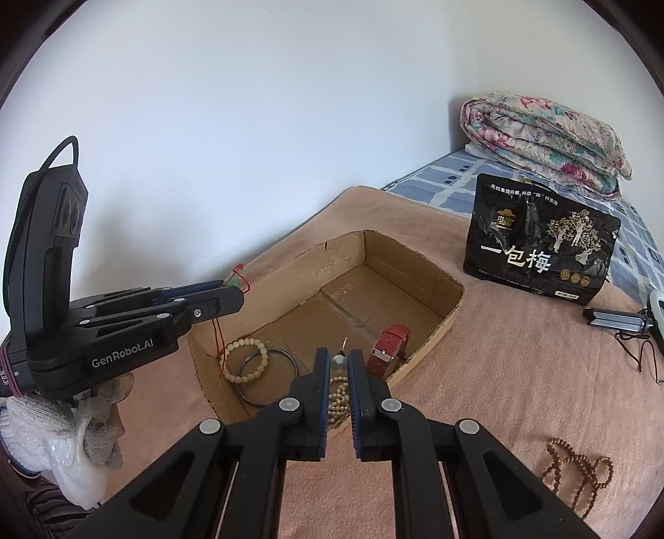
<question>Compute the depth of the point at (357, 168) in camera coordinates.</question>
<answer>It's 542 millimeters away.</answer>
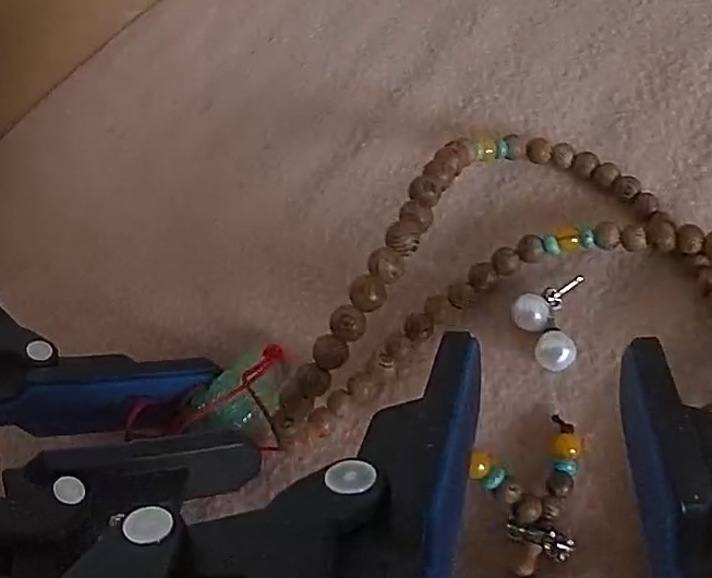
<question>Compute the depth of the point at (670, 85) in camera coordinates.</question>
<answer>It's 164 millimeters away.</answer>
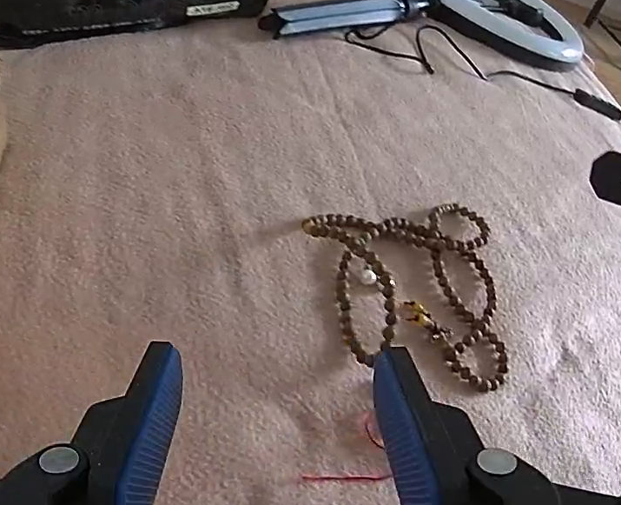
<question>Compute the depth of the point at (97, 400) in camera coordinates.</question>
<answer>It's 213 millimeters away.</answer>
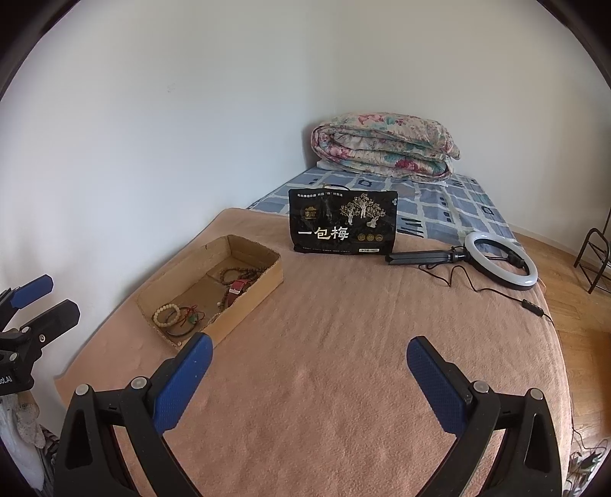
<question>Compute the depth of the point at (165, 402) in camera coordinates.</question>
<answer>It's 62 millimeters away.</answer>
